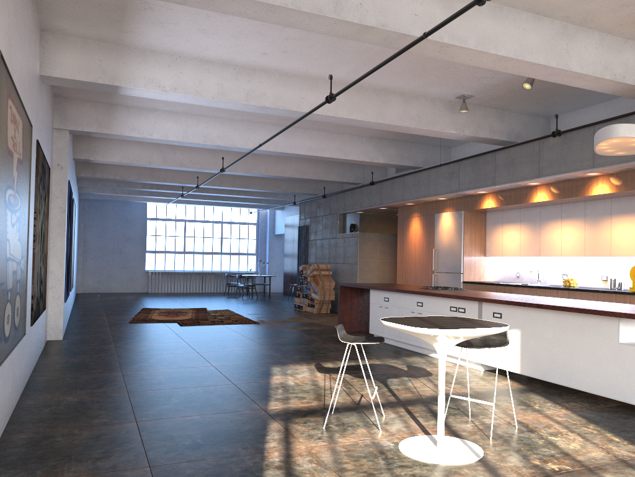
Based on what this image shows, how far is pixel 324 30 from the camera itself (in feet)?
16.3

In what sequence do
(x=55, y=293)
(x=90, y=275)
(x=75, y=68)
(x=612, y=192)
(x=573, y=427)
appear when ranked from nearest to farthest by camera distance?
1. (x=573, y=427)
2. (x=75, y=68)
3. (x=612, y=192)
4. (x=55, y=293)
5. (x=90, y=275)

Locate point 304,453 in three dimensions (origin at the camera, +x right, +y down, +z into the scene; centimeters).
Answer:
(-26, 146, 394)

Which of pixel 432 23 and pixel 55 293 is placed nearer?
pixel 432 23

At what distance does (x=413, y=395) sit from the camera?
5.72 m

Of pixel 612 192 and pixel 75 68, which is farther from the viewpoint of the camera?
pixel 612 192

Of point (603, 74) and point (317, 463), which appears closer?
point (317, 463)

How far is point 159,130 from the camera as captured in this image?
9655 mm

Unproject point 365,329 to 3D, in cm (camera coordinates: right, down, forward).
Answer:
(50, 158, 1104)

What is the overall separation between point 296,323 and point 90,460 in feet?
27.4

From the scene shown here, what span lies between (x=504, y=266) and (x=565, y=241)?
1809 mm

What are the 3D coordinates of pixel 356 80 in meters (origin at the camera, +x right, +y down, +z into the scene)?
(0.17, -1.81, 5.84)

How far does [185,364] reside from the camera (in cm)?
714

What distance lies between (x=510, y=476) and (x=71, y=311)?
42.2 ft

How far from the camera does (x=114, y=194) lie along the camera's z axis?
60.2ft

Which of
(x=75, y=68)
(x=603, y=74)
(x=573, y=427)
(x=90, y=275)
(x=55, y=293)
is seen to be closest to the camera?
(x=573, y=427)

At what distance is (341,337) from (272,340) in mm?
4867

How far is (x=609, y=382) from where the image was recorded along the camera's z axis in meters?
5.34

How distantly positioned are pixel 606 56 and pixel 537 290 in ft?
13.4

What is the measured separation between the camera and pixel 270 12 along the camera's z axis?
4640mm

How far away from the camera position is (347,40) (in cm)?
643

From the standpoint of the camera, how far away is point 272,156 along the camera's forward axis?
13535 mm

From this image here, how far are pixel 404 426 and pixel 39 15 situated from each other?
223 inches
